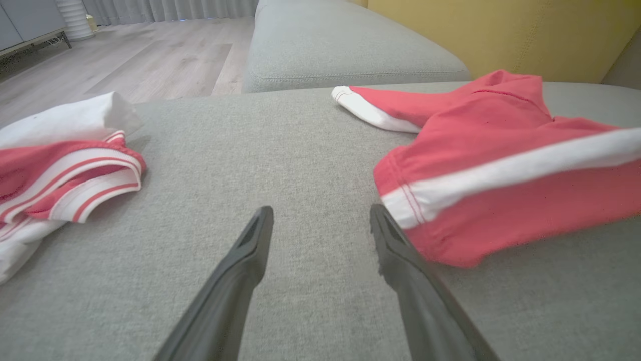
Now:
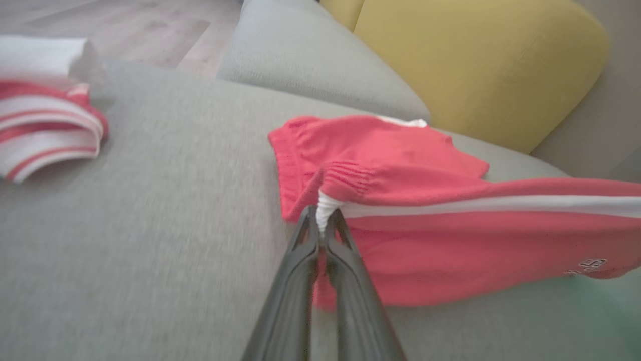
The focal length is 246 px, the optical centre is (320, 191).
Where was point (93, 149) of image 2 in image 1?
[136, 183]
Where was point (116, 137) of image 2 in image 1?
[154, 168]
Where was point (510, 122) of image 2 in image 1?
[566, 51]
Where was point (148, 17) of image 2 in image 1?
[179, 56]
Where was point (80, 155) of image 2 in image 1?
[126, 190]
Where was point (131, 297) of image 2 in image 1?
[177, 304]
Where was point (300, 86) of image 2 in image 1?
[318, 78]
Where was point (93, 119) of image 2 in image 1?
[130, 158]
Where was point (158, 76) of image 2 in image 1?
[183, 106]
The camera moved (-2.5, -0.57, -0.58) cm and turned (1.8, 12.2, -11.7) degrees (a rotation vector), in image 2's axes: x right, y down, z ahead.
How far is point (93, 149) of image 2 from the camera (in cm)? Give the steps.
Match in image 1: (136, 183)
Lens distortion: too large to triangulate
Estimated depth: about 16.9 cm
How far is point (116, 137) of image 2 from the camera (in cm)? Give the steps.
Match in image 1: (154, 168)
Lens distortion: small
Without the rotation = (154, 168) rotated by (-1.8, -12.2, 11.7) degrees = (75, 127)
Disparity in x = 75 - 116 = -41 px
Pixels from centre = 75 - 320 = -245 px
Depth = (focal length * move right - pixels from centre * move ahead) / disparity = (246 * (-2.5) - (-245) * (-0.58)) / (-41) = (-615 - 142.1) / (-41) = -757.1 / (-41) = 18.5 cm
